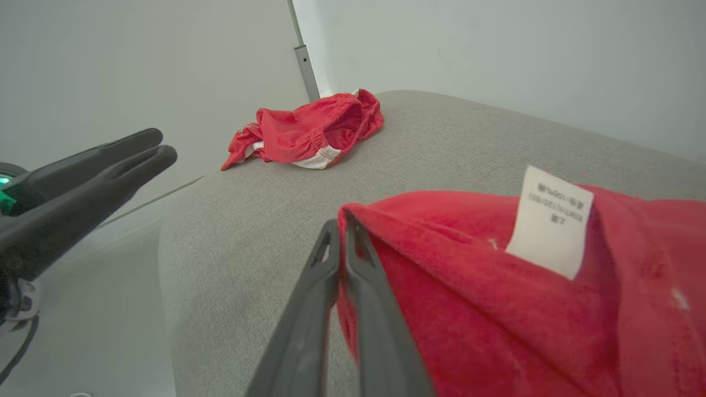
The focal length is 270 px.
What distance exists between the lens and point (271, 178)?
1.187ft

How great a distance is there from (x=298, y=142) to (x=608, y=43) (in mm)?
459

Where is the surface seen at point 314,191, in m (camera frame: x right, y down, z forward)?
(-0.046, -0.033, 0.307)

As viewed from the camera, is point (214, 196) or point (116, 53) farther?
point (116, 53)

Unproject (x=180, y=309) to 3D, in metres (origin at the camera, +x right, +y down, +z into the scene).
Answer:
(-0.169, 0.086, 0.255)

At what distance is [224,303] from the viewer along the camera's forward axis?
239 millimetres

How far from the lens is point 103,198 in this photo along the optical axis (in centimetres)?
12.8

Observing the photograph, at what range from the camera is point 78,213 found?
0.121m

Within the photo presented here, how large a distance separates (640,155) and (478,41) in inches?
16.31

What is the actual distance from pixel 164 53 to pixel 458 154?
948mm

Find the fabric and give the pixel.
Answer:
[496, 309]

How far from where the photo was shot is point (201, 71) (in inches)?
33.35

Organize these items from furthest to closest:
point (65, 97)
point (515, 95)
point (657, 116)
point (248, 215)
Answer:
point (65, 97) > point (515, 95) > point (657, 116) > point (248, 215)

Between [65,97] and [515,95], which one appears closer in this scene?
[515,95]

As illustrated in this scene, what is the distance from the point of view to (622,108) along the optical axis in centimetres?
38.8

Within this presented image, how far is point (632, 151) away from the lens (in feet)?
0.756

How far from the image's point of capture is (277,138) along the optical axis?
1.107 feet

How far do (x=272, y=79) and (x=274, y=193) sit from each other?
2.695 feet
